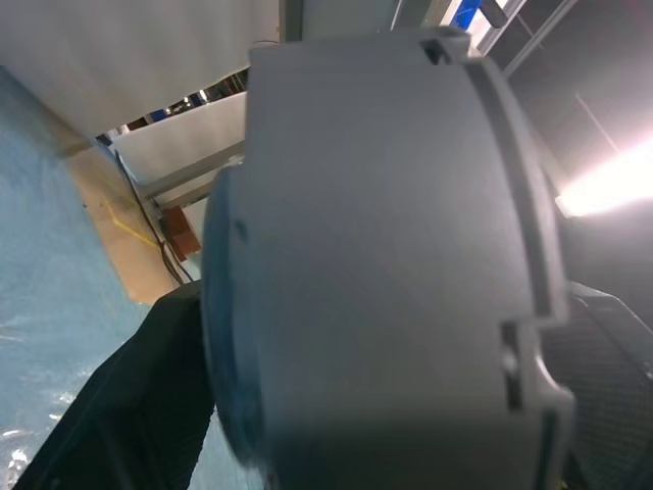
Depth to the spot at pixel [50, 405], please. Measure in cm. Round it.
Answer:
26
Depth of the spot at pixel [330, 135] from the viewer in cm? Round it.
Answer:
6
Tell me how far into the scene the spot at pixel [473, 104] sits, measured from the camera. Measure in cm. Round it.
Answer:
6
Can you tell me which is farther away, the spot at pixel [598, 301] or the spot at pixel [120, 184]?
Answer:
spot at pixel [120, 184]
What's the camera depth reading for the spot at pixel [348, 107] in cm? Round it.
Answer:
6
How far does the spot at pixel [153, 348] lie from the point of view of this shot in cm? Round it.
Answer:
7
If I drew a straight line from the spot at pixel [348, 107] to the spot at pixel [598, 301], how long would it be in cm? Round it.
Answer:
5
